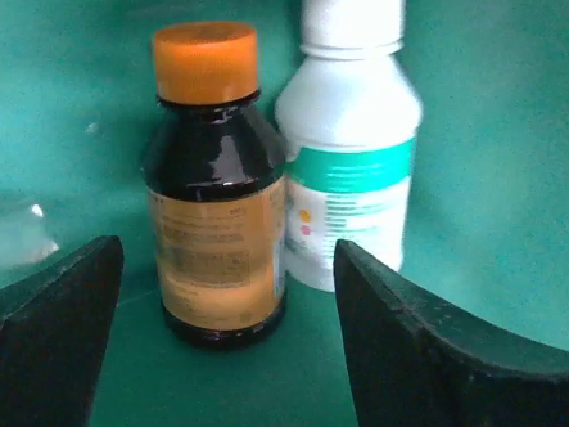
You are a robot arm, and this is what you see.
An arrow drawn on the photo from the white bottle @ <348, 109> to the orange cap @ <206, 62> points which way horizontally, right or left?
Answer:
Left.
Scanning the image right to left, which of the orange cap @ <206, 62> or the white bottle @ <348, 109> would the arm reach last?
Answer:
The orange cap.
